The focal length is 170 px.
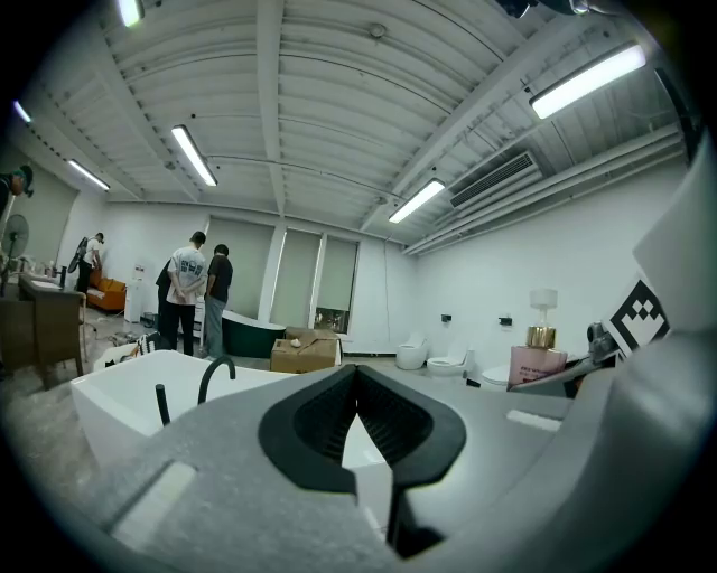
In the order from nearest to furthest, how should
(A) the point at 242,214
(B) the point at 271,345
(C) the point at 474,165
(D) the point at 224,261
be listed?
1. (C) the point at 474,165
2. (D) the point at 224,261
3. (B) the point at 271,345
4. (A) the point at 242,214

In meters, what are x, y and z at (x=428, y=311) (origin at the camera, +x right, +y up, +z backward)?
(1.572, -0.661, -3.604)

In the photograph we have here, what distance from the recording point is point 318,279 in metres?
3.58

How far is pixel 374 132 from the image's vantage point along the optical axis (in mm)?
1530

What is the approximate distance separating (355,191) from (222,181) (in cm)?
252.6

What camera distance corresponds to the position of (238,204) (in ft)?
9.57

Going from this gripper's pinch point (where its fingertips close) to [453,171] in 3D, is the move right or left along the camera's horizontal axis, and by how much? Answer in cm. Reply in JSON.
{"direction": "right", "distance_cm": 128.1}

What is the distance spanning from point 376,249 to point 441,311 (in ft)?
6.83

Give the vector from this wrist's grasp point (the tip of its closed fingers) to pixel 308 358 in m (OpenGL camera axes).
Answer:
(-0.595, -0.848, -1.735)

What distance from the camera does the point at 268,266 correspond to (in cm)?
325.8

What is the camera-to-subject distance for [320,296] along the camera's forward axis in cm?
364.4

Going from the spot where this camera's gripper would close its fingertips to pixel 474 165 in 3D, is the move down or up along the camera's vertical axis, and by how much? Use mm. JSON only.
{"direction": "up", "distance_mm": 1572}

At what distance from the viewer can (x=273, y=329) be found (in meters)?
2.61

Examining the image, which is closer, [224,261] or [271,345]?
[224,261]

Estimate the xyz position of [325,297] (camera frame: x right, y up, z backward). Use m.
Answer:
(-0.731, -0.328, -3.678)

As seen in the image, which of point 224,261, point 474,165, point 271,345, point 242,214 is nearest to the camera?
point 474,165

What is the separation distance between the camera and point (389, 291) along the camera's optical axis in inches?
158.19

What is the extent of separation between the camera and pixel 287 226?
347.1 centimetres

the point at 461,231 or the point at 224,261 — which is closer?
the point at 224,261

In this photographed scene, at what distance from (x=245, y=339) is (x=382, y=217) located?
135.84 inches

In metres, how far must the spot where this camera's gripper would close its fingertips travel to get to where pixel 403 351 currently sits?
3.33

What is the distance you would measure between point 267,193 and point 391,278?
10.850ft

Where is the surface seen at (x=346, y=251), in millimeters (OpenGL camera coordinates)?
(-281, 743, -3965)

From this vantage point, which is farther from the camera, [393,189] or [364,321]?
[364,321]

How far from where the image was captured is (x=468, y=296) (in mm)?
2686

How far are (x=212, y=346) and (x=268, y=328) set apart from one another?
94.0cm

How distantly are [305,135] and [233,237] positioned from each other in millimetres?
2701
